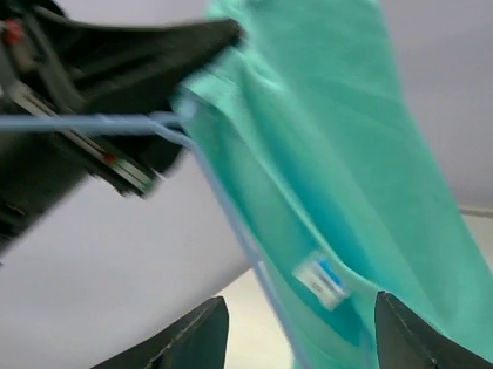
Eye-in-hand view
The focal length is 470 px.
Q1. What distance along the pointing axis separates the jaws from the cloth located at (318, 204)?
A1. 0.086 metres

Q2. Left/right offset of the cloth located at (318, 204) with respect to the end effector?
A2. right by 0.007 metres

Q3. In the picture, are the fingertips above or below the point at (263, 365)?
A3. above

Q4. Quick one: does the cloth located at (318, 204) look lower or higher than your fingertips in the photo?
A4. higher

